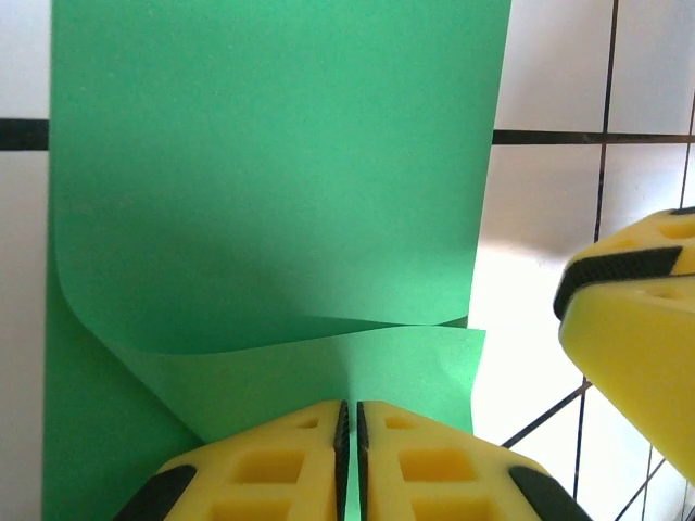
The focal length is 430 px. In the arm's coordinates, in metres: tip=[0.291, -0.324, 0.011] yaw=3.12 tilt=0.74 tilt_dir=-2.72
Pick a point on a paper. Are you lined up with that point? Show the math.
Paper: at (272, 163)
Where the gripper would land, going straight down: (349, 417)
Error right in the image ≈ -0.016 m
Error up in the image ≈ 0.054 m
Image right, in the arm's axes = (cos(yaw), sin(yaw)) = (cos(3.12), sin(3.12)) = (-1.000, 0.022)
Image up, in the arm's axes = (-sin(yaw), cos(yaw)) = (-0.022, -1.000)
Move = error right × image right + error up × image up = -0.016 × (-1.000, 0.022) + 0.054 × (-0.022, -1.000) = (0.015, -0.054) m
Goal = tip + move = (0.291, -0.324) + (0.015, -0.054) = (0.306, -0.378) m
Length of the move = √(0.015² + (-0.054)²) = 0.056 m
Lined up (within 0.02 m)? 0.056 ≥ 0.02, so no
